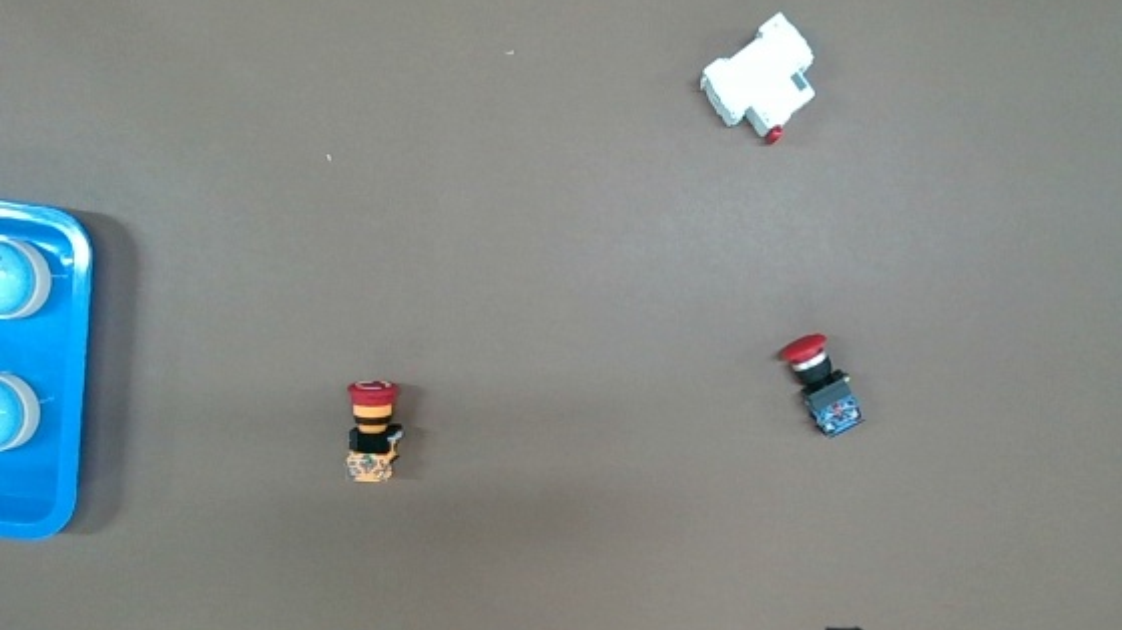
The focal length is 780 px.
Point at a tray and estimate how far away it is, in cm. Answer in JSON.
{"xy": [43, 480], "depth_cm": 63.5}
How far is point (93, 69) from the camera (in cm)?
61.0
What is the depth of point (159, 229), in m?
0.623
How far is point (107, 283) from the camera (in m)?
0.626
